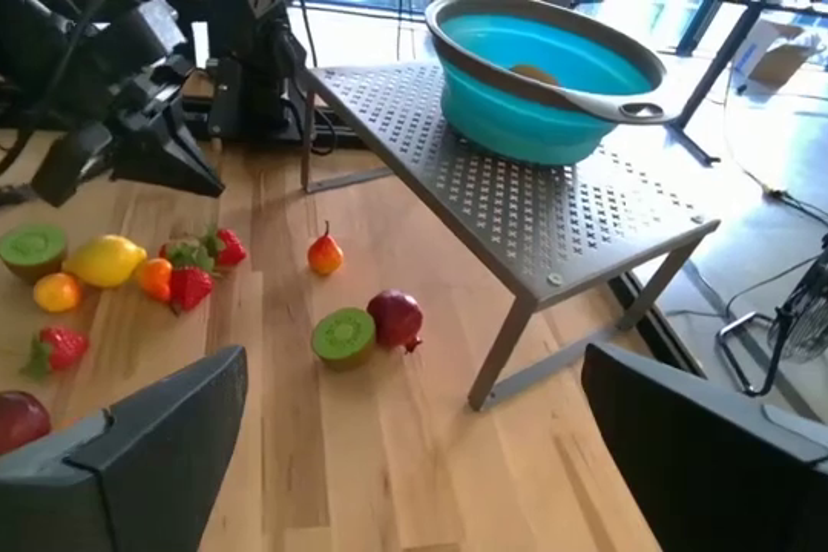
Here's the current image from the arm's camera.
Select right or left: where is the perforated metal rack at <560, 224> relative to the maroon fruit at <8, 420> in the photo?
[A] right
[B] left
A
Is the orange fruit at <55, 289> to the left or right of the perforated metal rack at <560, 224> in the image?
[A] left
[B] right
A
In image coordinates, must the orange fruit at <55, 289> move up or down to reach the maroon fruit at <8, 420>?
[A] down
[B] up
A
